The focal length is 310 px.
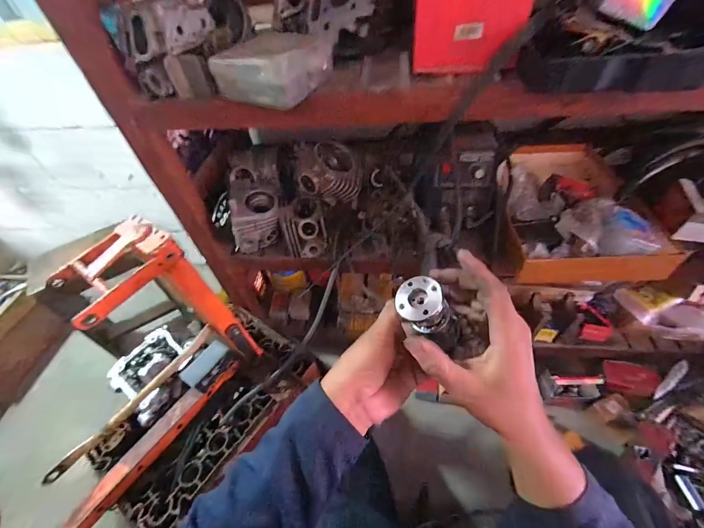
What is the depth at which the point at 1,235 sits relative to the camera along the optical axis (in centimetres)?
153.4

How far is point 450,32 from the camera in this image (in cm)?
40.9

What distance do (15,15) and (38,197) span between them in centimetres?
69.3

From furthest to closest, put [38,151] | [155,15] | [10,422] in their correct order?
[38,151] > [10,422] > [155,15]

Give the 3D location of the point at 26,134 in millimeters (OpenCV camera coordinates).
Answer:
(-1191, -473, 1141)

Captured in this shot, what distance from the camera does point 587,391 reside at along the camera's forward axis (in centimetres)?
84.6

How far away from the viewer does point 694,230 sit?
21.46 inches

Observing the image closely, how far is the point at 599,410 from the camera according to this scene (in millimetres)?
849

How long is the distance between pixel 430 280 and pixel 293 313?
790 millimetres

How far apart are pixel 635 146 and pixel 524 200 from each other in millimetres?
371

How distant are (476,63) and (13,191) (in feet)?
5.804

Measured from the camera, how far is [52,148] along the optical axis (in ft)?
4.043

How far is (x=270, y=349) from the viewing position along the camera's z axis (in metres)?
0.777

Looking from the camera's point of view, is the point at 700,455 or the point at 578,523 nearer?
the point at 578,523

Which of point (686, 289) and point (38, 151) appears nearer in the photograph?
point (686, 289)

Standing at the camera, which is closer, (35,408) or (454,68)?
(454,68)

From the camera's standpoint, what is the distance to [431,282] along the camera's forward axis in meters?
0.277

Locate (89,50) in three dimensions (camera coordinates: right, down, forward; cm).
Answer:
(-36.4, -29.6, 43.3)

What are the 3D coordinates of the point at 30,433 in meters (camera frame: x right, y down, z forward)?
(-1.099, 0.581, 1.067)

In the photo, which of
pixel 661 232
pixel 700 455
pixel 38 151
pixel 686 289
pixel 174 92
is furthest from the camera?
pixel 38 151

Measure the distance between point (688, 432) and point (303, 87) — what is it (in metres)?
1.202

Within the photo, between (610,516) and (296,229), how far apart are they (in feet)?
1.969

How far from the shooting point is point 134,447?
62.9cm
